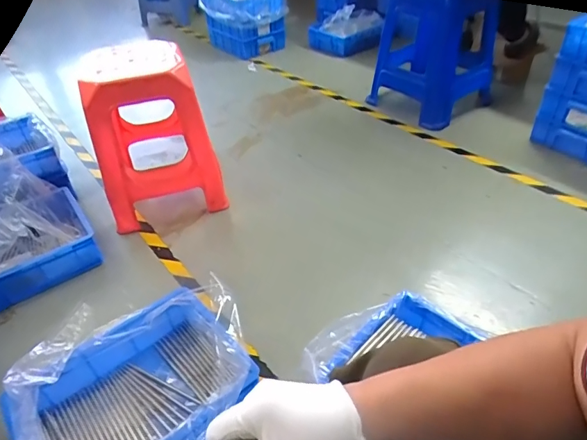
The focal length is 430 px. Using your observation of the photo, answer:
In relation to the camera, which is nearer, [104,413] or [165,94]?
[104,413]

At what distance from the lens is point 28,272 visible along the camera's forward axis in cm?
116.6

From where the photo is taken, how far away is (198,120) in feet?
4.374

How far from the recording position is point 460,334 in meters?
0.887

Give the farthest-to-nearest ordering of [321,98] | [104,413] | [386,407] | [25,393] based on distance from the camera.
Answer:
[321,98] > [104,413] > [25,393] > [386,407]

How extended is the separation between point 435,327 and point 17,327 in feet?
3.578

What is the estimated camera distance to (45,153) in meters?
1.441

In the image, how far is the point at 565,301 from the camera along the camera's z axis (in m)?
1.168

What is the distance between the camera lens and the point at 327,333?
913mm

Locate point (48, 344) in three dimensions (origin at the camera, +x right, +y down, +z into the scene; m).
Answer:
(-0.508, 0.258, 0.894)

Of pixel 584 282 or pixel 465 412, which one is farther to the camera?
pixel 584 282

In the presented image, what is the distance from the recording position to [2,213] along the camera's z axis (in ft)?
4.086

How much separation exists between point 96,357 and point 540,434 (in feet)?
2.802

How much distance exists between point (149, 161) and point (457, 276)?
1.330m

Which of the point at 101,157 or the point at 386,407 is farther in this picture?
the point at 101,157

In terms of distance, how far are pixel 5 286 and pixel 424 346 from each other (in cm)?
116.5

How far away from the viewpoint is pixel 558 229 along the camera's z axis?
1259 millimetres

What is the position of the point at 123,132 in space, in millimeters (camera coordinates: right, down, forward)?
(-653, -335, 1658)

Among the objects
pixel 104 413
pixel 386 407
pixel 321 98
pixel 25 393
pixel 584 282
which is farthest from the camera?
pixel 321 98

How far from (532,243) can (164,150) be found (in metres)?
1.548

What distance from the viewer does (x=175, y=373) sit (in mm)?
955

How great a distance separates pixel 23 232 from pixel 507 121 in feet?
5.999

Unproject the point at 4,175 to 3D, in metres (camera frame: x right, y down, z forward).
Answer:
(-0.927, -0.141, 1.384)
